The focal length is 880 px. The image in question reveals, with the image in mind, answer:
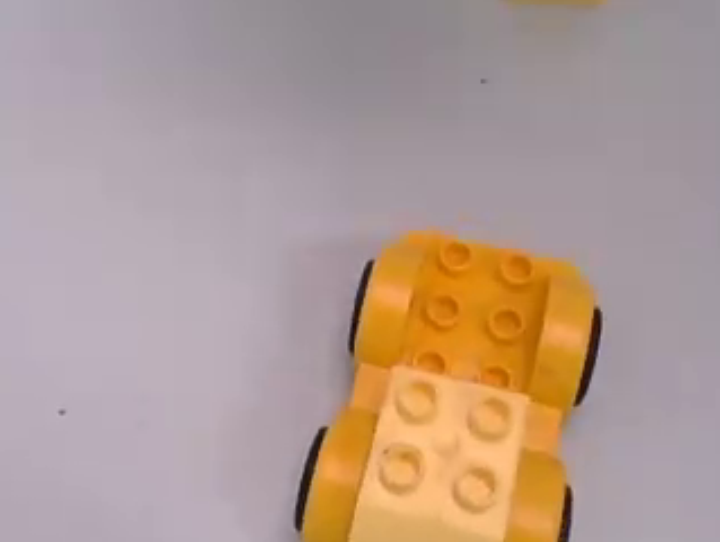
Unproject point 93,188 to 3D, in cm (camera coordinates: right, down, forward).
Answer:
(-8.2, -2.5, 26.9)

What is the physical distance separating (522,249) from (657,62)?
0.086m

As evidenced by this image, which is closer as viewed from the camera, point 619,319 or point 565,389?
point 565,389

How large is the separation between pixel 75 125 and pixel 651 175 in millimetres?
180

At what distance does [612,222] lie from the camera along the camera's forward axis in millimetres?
260

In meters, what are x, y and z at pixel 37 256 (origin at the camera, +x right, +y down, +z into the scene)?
(-0.095, -0.004, 0.257)

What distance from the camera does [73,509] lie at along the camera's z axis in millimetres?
221

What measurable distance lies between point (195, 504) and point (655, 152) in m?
0.171

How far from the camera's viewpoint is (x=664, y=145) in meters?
0.273

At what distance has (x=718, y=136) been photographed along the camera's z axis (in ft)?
0.900

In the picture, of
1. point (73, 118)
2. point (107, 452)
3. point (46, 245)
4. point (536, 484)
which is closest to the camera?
point (536, 484)

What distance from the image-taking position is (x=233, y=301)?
24.9cm

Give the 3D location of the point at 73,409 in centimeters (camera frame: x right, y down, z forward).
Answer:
(-7.7, 3.7, 23.4)

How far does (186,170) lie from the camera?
27.1cm

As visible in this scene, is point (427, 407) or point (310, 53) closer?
point (427, 407)

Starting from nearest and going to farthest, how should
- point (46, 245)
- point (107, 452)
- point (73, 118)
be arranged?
point (107, 452)
point (46, 245)
point (73, 118)

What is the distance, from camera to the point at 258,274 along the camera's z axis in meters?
0.254

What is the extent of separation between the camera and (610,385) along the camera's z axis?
23.6cm

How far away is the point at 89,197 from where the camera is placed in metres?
0.267

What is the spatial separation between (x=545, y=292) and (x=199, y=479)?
100 millimetres

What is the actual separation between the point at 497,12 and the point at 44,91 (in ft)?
0.504

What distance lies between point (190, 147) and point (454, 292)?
102 mm

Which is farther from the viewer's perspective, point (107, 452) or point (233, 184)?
point (233, 184)
